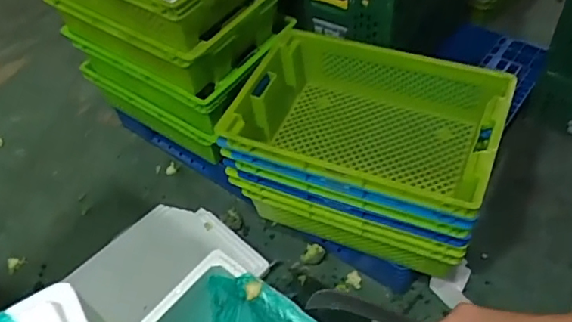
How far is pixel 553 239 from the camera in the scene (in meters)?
1.451

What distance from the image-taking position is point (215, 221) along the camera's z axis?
1.550 metres

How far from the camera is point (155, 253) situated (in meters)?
1.500

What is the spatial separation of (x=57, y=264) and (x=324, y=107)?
902mm

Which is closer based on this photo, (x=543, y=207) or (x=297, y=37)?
(x=297, y=37)

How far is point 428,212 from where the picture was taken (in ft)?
3.504

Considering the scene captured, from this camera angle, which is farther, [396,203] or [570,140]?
[570,140]

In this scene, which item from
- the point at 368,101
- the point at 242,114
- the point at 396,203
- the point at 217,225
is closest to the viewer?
the point at 396,203

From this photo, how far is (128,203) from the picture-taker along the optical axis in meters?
1.703

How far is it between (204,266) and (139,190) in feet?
2.579

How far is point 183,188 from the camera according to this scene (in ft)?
5.410

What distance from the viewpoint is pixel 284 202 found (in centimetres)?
128.2

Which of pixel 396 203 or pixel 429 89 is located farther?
pixel 429 89

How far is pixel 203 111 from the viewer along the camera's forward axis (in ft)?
4.355

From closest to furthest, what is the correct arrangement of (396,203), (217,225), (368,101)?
(396,203) → (368,101) → (217,225)

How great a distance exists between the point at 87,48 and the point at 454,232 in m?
1.056

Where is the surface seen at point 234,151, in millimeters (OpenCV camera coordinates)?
(-113, -21, 1204)

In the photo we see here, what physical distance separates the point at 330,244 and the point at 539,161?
722mm

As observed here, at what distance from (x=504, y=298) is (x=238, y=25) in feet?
3.182

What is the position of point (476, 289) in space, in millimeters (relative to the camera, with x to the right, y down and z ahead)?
(494, 335, 1408)

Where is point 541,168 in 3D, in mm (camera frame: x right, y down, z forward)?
(782, 24, 1661)

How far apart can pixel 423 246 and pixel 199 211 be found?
27.00 inches

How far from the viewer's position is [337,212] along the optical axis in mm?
1211
